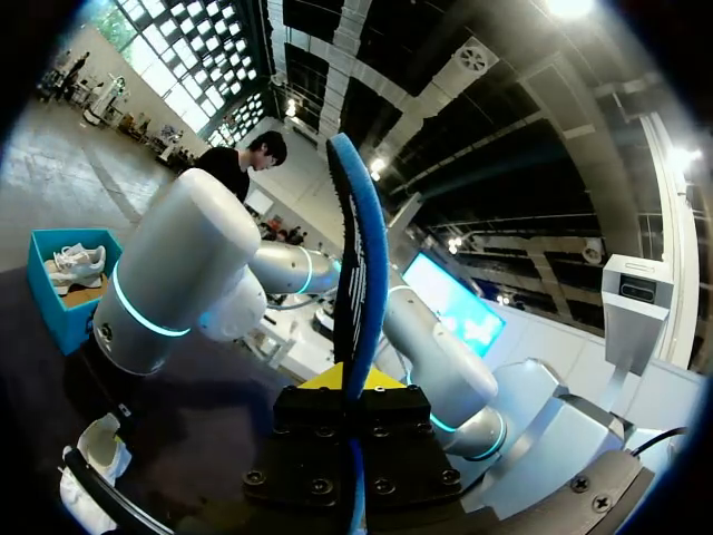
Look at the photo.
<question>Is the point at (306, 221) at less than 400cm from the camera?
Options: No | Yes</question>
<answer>No</answer>
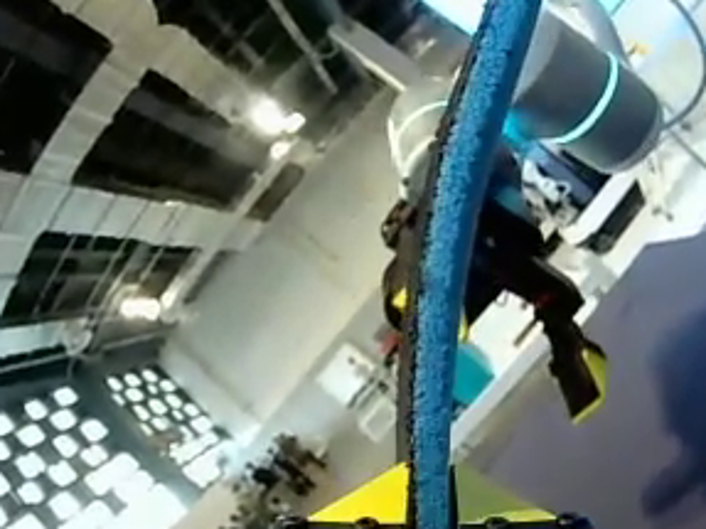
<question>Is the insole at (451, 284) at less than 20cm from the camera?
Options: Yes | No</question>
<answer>Yes</answer>
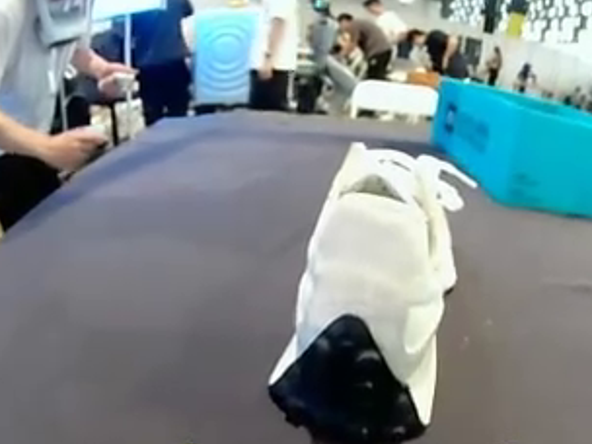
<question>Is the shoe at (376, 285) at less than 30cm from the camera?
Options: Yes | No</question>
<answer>Yes</answer>
